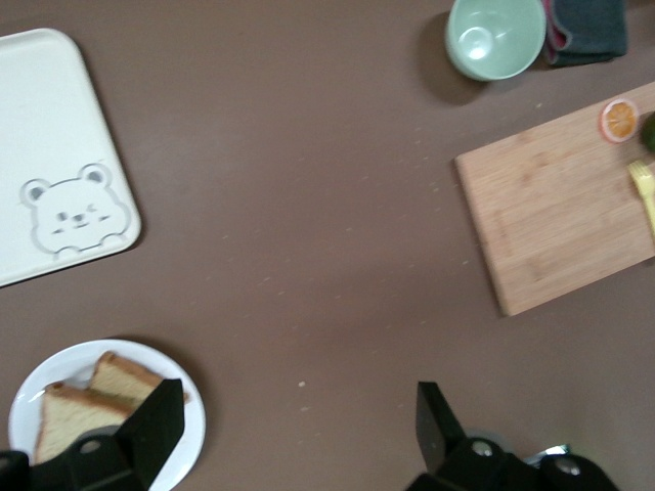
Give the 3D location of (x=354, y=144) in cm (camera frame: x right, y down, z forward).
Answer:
(3.2, -13.5, 52.3)

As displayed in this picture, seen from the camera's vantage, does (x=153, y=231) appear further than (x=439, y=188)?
No

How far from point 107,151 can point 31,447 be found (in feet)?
1.246

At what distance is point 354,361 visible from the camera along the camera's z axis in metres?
0.555

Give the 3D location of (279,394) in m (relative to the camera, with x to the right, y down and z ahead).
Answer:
(-0.070, 0.204, 0.548)

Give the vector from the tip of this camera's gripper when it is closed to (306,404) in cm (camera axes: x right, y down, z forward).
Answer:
(-2.2, 16.1, 39.0)

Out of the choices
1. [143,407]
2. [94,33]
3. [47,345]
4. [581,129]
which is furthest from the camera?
[581,129]

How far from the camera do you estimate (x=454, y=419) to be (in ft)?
0.395

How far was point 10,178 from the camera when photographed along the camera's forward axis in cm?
47.4

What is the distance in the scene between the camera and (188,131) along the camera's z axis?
1.630ft

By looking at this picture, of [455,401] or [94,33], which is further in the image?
[455,401]

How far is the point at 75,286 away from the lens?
50.1cm

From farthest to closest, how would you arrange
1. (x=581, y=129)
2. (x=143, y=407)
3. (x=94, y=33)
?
1. (x=581, y=129)
2. (x=94, y=33)
3. (x=143, y=407)

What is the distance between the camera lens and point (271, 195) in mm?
518

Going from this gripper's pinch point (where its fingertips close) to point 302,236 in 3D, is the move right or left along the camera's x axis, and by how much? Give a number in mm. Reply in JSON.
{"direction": "left", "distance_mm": 26}

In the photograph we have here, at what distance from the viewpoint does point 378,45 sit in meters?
0.513

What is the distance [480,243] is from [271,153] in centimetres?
31.3

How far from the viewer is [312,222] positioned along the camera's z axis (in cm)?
52.8

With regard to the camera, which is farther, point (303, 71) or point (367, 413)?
point (367, 413)

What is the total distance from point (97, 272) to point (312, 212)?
0.938 ft

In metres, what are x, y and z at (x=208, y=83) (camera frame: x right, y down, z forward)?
(-0.153, -0.205, 0.493)

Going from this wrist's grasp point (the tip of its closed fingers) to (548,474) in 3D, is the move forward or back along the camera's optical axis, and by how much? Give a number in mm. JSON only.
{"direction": "back", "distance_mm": 70}

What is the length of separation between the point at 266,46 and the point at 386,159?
20.9 centimetres

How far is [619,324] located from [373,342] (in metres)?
0.384

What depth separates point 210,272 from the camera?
0.519 meters

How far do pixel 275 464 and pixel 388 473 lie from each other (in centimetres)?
16.6

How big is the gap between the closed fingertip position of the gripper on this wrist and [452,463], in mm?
77
